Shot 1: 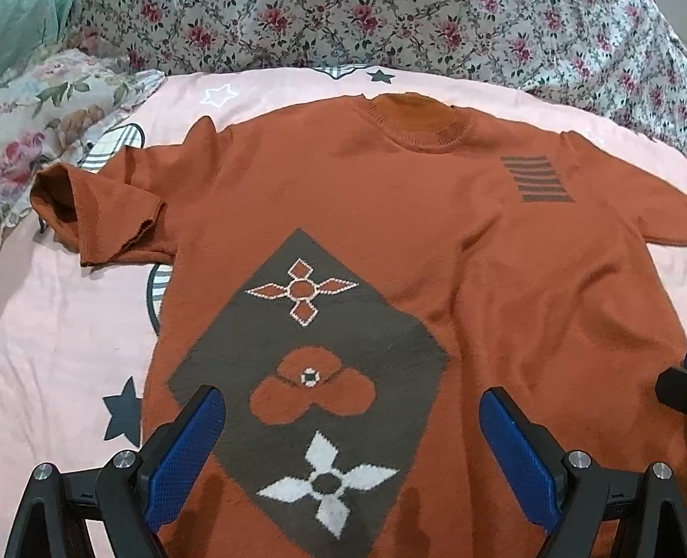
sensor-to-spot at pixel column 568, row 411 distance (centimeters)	17.5
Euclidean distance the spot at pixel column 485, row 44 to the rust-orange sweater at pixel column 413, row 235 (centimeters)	48.0
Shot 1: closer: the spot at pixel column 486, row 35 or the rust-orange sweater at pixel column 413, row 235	rust-orange sweater at pixel column 413, row 235
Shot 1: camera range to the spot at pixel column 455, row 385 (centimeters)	19.6
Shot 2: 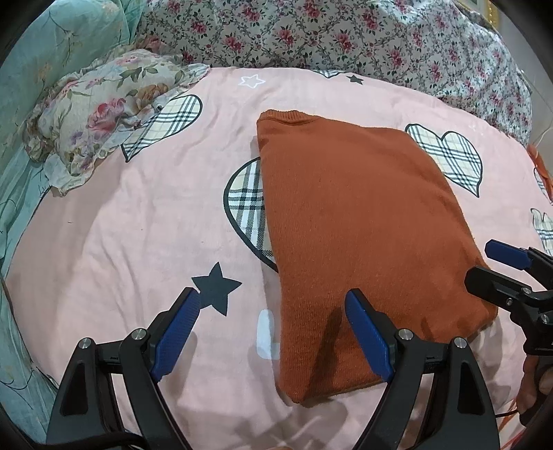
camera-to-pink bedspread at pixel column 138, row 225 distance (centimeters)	22.3
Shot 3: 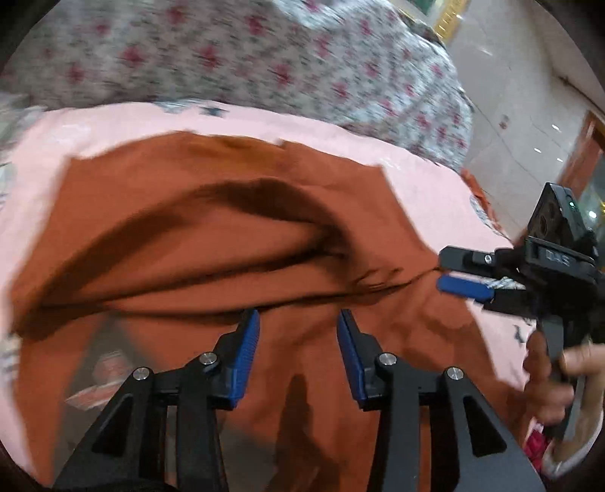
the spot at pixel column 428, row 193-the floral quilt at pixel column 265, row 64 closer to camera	floral quilt at pixel column 265, row 64
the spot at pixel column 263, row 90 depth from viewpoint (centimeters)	39.0
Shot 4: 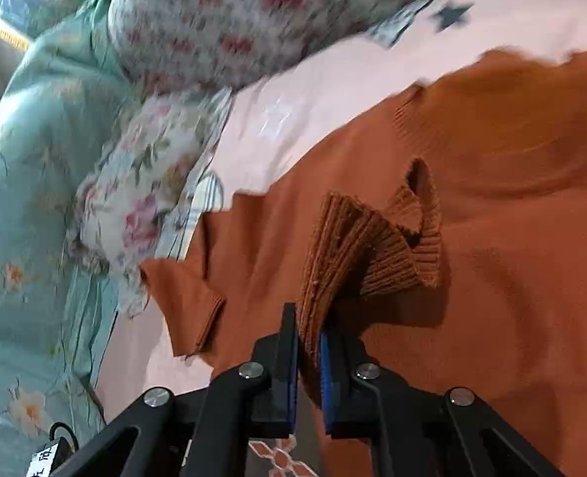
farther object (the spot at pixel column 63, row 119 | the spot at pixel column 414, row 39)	spot at pixel column 63, row 119
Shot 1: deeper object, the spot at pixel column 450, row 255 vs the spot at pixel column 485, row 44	spot at pixel column 485, row 44
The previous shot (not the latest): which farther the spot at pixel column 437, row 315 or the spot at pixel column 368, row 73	spot at pixel column 368, row 73
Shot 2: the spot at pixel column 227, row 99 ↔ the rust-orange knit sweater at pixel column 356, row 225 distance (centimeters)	37.2
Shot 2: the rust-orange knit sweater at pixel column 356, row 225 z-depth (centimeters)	17.9
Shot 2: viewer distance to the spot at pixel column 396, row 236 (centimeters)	17.2
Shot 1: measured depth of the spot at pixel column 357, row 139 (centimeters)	36.5
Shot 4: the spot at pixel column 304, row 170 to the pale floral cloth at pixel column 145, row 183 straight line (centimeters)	35.8
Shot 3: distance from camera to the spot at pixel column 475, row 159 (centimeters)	111.3
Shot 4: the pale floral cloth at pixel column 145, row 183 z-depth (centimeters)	49.8
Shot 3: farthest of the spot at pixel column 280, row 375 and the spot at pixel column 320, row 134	spot at pixel column 320, row 134
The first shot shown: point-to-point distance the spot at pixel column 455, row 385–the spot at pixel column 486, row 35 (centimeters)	59.9
